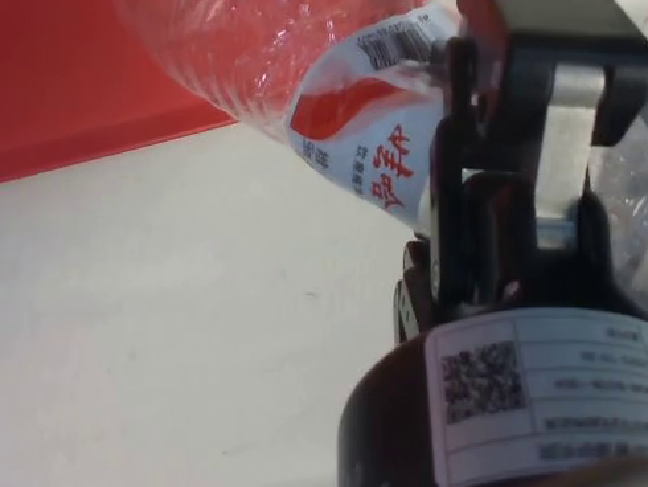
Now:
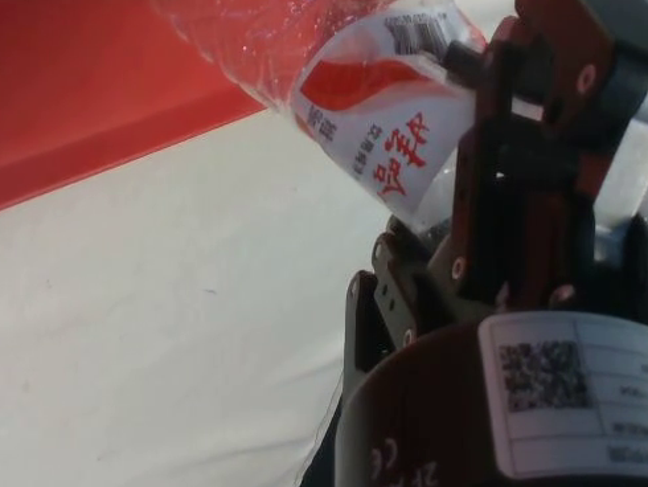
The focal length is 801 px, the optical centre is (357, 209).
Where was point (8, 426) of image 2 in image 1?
[116, 391]
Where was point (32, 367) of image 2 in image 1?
[129, 334]
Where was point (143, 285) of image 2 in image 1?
[230, 270]
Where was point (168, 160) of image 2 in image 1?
[229, 145]
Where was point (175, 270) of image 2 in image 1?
[262, 260]
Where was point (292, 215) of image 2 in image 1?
[389, 221]
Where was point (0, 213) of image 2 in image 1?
[69, 175]
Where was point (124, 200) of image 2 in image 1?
[191, 179]
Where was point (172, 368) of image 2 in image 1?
[283, 368]
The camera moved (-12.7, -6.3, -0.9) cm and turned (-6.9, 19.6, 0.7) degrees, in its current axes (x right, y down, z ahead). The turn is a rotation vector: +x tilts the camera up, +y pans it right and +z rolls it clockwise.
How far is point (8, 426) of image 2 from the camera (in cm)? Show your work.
Match in image 1: (116, 391)
Lens distortion: small
With the camera's turn undone = (116, 391) rotated by (6.9, -19.6, -0.7) degrees = (-220, 320)
Disparity in x = -220 - 8 = -228 px
Pixels from centre = -220 - 357 = -577 px
Depth = (focal length · move right - pixels from centre · move ahead) / disparity = (801 · (-12.7) - (-577) · (-0.9)) / (-228) = (-10172.7 - 519.3) / (-228) = -10692 / (-228) = 46.9 cm
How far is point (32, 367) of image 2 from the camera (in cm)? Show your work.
Match in image 1: (129, 334)
Lens distortion: small
With the camera's turn undone = (129, 334) rotated by (6.9, -19.6, -0.7) degrees = (-207, 254)
Disparity in x = -207 - 32 = -239 px
Pixels from centre = -207 - 357 = -564 px
Depth = (focal length · move right - pixels from centre · move ahead) / disparity = (801 · (-12.7) - (-564) · (-0.9)) / (-239) = (-10172.7 - 507.6) / (-239) = -10680.3 / (-239) = 44.7 cm
